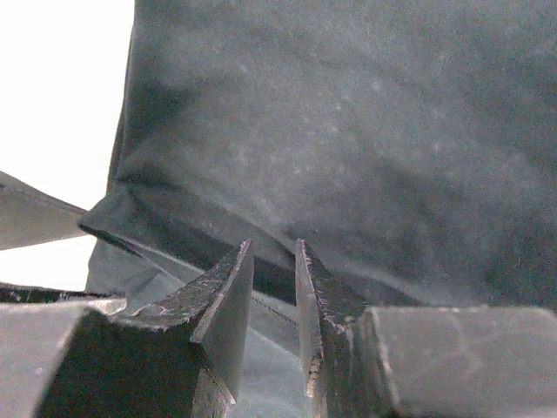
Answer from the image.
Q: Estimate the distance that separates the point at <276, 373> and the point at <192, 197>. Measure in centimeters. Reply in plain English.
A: 13.3 cm
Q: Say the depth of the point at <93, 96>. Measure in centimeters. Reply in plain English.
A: Depth: 19.4 cm.
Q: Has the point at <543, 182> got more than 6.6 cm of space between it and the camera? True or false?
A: True
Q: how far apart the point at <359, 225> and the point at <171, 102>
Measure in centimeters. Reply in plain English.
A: About 10.7 cm apart.
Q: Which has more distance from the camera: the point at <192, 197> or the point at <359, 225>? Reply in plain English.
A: The point at <192, 197> is the farther one.
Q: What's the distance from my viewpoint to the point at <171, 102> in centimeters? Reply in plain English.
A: 16.6 cm, roughly.
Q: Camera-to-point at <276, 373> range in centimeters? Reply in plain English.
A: Estimated at 23.0 cm.
